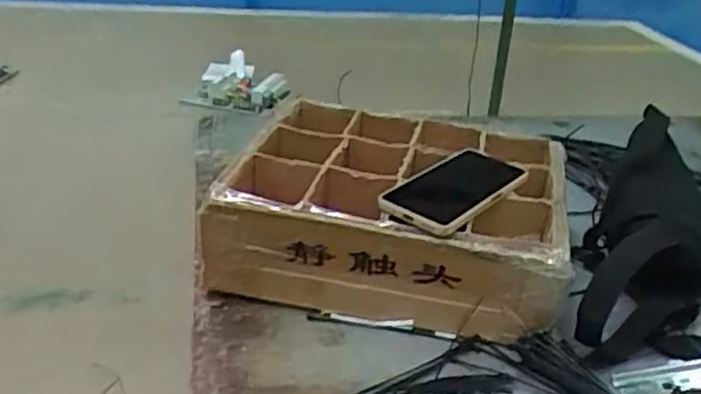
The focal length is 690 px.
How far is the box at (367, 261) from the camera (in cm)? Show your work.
Opposite edges: (201, 205), (573, 271)
True span: about 41.9 cm
Span in the image = sqrt((573 - 201)^2 + (271 - 205)^2) = 378 px
Distance from the camera = focal length * true span / span in the image = 690 * 41.9 / 378 = 76.5 cm
